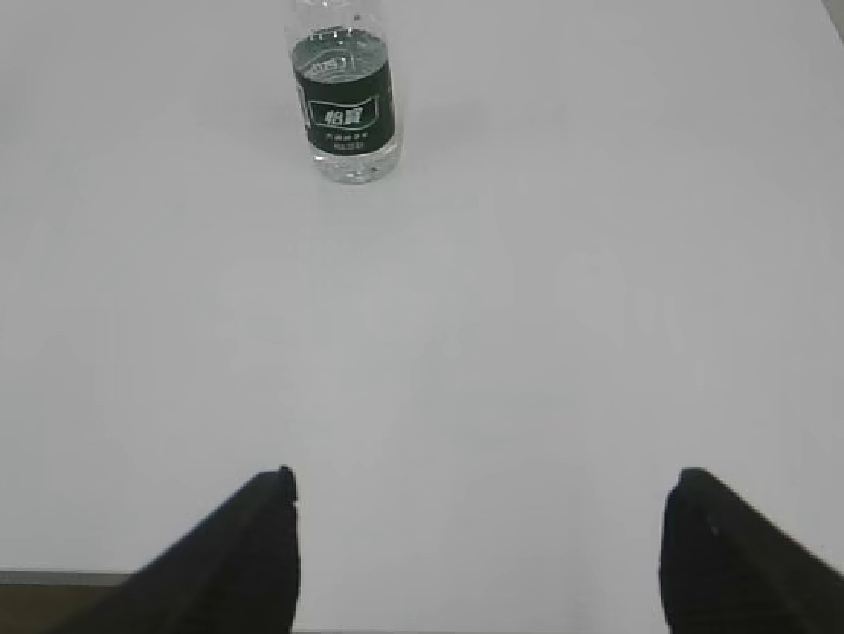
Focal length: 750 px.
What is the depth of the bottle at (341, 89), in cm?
46.9
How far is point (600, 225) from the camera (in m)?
0.493
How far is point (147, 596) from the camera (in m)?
0.081
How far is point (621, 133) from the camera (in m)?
0.553
